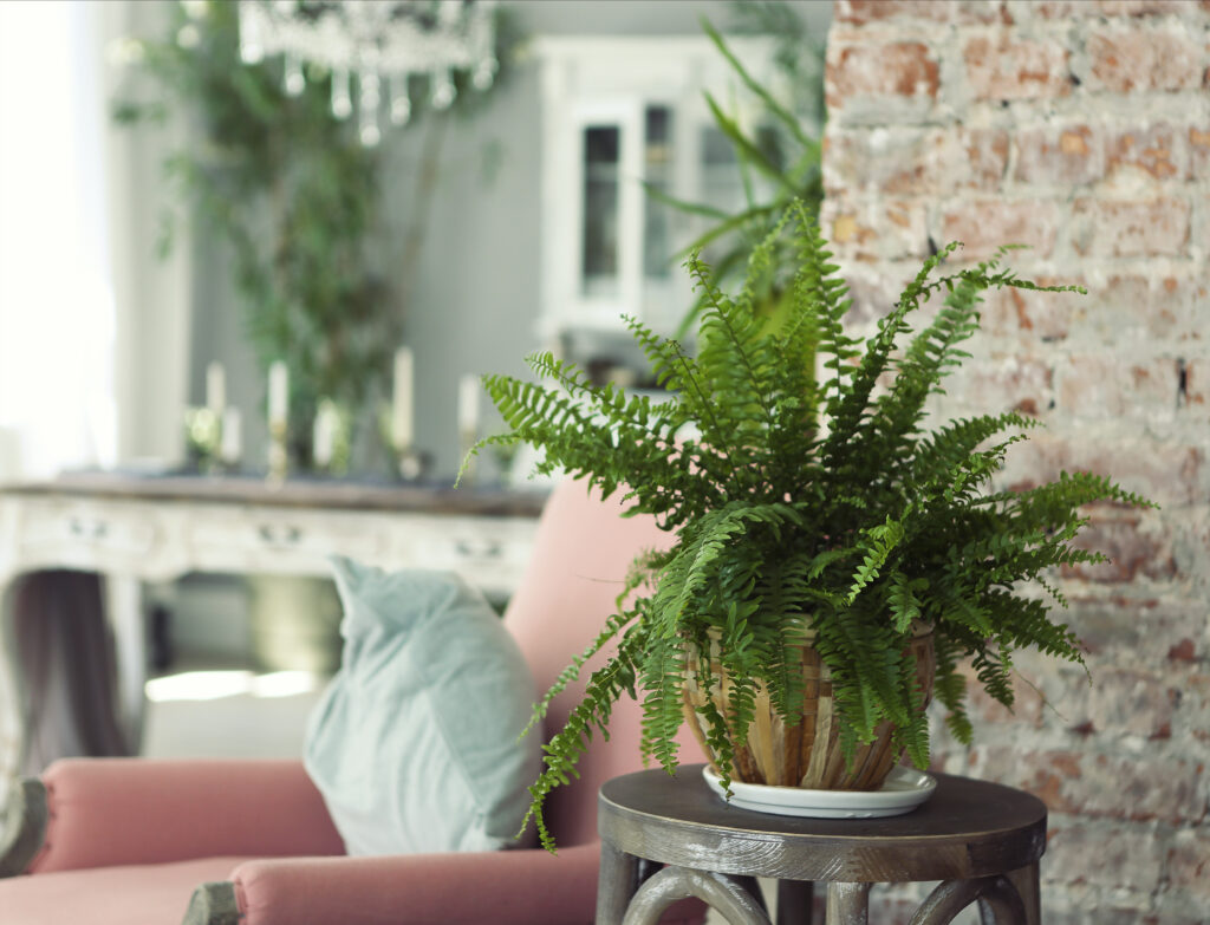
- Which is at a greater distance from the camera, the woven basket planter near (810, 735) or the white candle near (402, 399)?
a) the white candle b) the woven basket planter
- a
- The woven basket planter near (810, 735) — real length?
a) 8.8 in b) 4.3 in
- a
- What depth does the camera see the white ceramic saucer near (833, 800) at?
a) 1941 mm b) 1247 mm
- a
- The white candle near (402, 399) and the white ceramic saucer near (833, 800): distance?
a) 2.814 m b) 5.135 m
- a
